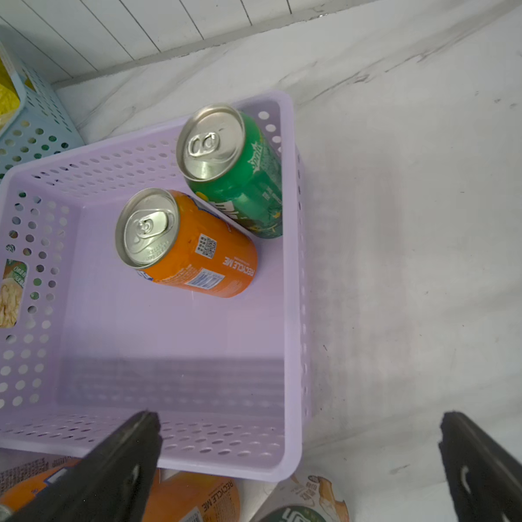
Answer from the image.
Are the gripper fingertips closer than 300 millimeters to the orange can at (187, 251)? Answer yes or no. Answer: yes
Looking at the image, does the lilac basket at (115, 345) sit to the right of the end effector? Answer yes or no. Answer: no
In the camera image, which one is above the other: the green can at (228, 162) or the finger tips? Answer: the green can at (228, 162)
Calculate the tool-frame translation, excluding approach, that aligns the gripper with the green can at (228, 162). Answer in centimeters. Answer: left 4.9 centimeters; up 5.6 centimeters
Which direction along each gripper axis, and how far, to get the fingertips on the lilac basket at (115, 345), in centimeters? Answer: left 21.1 centimeters; down 13.9 centimeters; forward 19.1 centimeters
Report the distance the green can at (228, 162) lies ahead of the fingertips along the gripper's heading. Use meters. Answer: 0.138 meters
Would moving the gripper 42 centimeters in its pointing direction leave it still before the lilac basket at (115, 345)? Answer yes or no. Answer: no
